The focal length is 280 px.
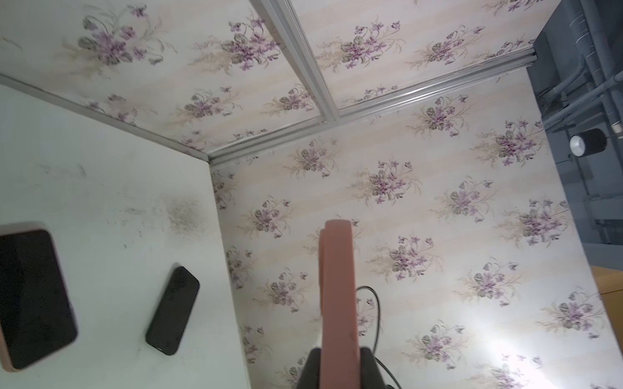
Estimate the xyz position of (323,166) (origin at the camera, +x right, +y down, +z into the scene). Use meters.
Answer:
(0.041, -0.078, 0.854)

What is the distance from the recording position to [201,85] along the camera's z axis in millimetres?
614

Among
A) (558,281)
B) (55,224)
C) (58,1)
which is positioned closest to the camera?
(58,1)

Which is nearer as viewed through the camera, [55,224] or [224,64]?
[55,224]

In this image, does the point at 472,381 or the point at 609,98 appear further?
the point at 609,98

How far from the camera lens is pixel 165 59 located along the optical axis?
529mm

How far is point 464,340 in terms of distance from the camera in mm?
711

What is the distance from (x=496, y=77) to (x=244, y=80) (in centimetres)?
67.9

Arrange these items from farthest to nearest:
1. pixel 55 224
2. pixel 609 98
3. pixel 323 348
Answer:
pixel 609 98 → pixel 55 224 → pixel 323 348

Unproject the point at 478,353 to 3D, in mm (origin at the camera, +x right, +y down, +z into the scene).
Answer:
(452, 402, 698)

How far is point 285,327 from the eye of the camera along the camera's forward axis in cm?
84.0

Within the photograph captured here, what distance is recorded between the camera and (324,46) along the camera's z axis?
58.0 cm

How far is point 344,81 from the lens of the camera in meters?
0.70

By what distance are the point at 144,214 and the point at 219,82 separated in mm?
291

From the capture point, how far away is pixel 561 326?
653 mm

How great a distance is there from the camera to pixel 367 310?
0.79 m

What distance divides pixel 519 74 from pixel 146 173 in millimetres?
965

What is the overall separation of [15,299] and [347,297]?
0.47 m

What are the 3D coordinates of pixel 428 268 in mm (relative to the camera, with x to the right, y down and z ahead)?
(333, 198, 756)

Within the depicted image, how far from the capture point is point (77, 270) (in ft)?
1.47

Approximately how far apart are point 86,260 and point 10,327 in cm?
11.6

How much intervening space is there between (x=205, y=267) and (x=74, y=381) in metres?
0.33

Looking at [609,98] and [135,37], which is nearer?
[135,37]
